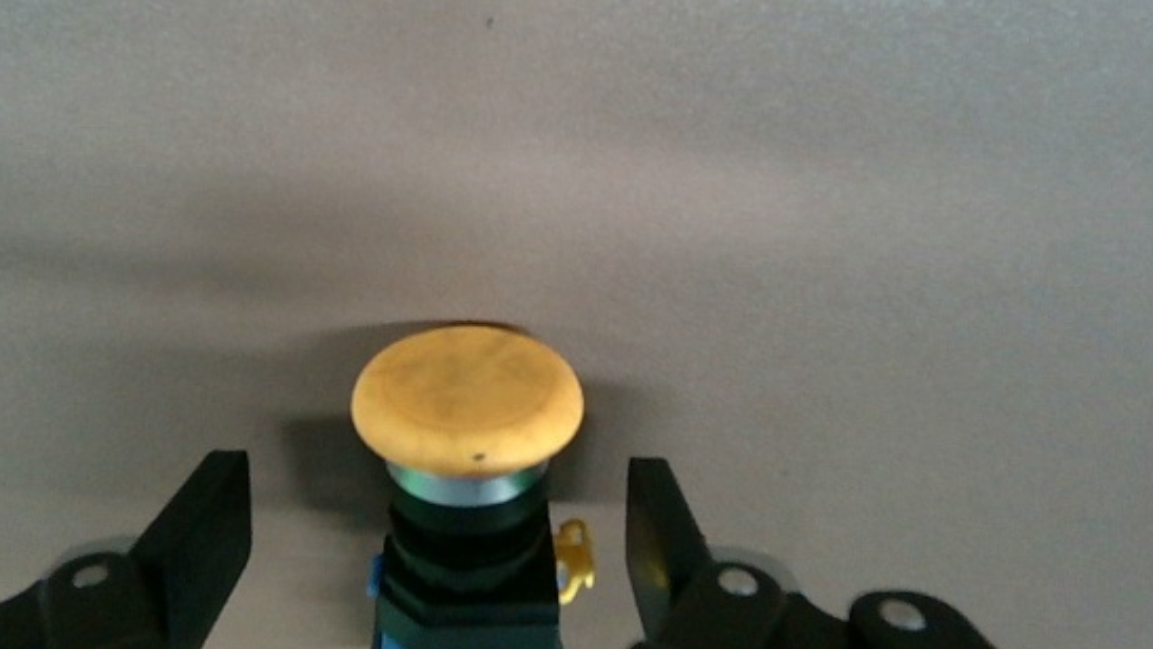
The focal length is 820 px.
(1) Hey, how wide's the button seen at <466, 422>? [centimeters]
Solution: 3.9 centimeters
